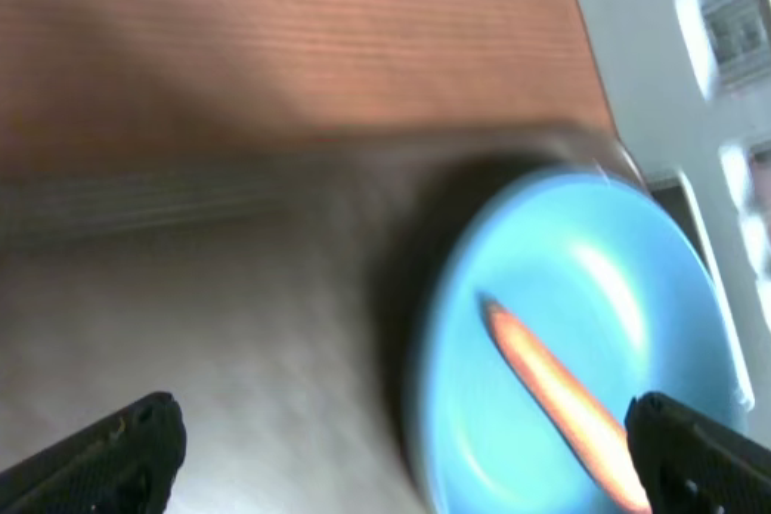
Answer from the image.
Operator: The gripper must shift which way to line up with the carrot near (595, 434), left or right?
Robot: To bring the tool in line with the carrot near (595, 434), nudge it right.
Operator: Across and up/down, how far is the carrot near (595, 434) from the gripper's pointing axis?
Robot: Aligning the claw with the carrot near (595, 434) in the gripper frame takes 3.7 inches right and 4.5 inches down.
